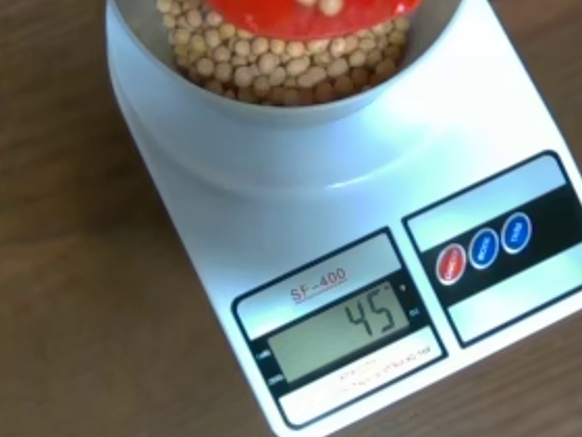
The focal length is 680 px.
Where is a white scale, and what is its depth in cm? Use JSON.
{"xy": [352, 236], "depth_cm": 25.8}
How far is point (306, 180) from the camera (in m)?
0.247
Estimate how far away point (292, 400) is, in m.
0.255
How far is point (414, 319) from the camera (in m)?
0.259
